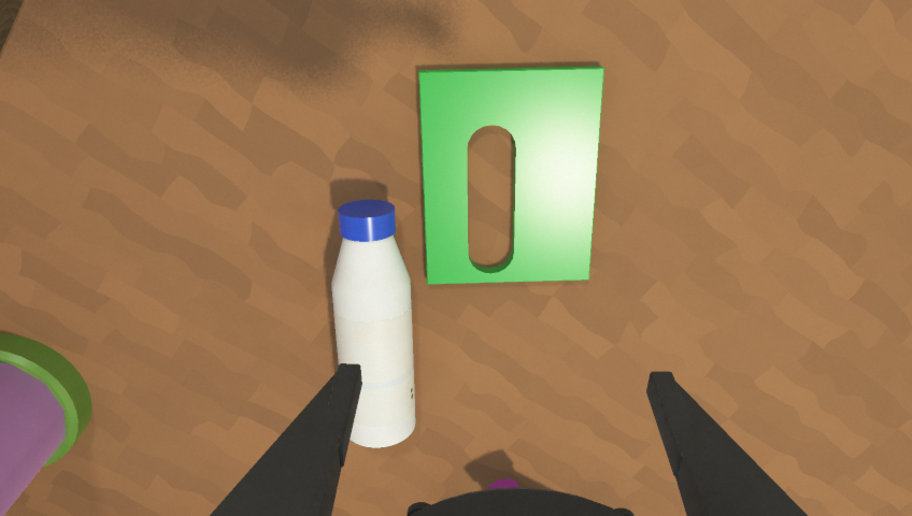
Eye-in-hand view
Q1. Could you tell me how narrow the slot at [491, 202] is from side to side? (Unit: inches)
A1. 1.0 inches

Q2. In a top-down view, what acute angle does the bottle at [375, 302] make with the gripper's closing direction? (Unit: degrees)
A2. 89 degrees

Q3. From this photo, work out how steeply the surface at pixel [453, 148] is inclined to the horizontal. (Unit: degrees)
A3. 0 degrees

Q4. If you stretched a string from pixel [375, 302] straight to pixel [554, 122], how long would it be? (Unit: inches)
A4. 5.3 inches

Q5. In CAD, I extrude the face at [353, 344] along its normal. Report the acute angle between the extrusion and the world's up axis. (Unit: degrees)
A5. 26 degrees

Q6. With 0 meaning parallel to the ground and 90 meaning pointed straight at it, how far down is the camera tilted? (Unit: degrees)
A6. 67 degrees

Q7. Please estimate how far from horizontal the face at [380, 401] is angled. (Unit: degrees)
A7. 9 degrees

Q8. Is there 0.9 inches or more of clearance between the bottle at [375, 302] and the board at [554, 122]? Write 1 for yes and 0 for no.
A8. 0

